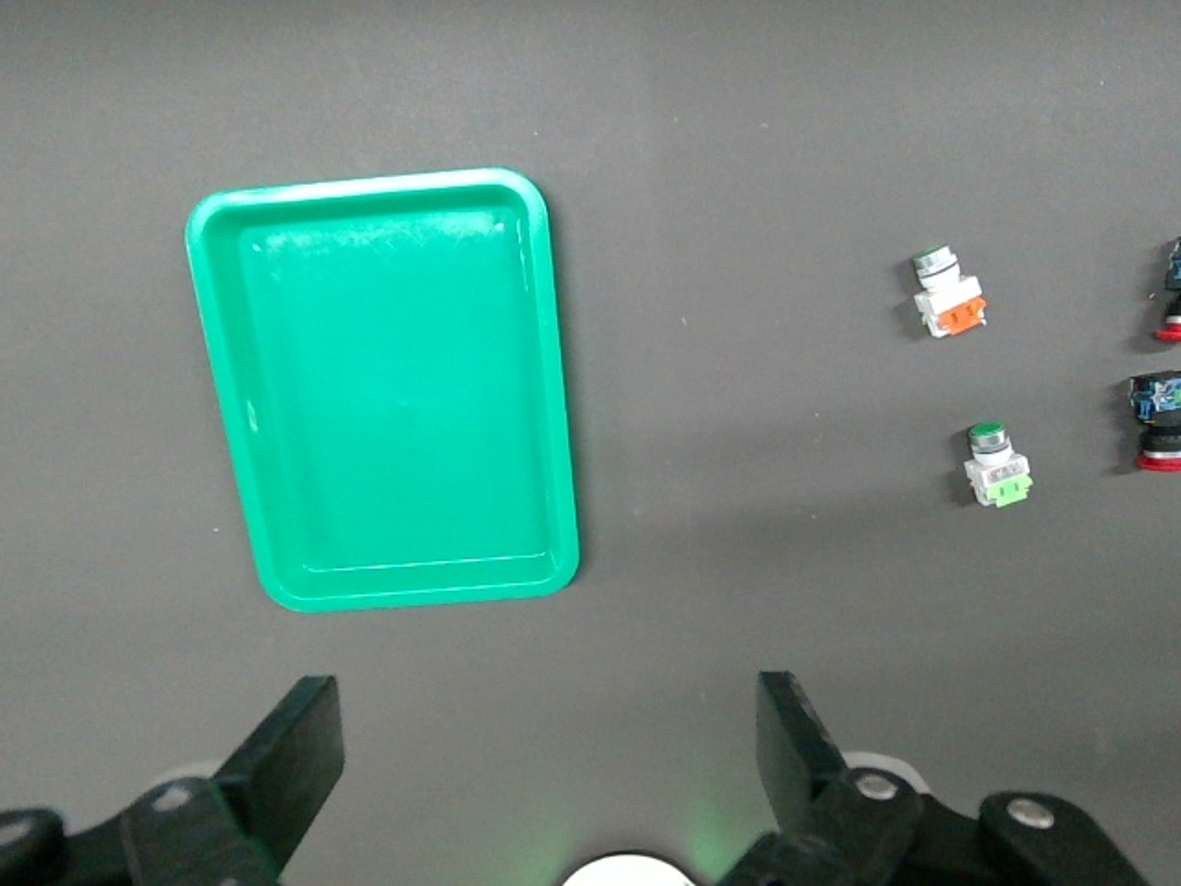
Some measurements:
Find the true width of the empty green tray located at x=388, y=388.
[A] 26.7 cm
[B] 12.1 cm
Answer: [A]
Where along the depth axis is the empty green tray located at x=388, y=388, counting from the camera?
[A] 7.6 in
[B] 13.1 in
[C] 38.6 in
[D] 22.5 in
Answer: [D]
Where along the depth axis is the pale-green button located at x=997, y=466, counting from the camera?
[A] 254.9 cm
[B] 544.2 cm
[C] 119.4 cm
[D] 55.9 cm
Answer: [D]
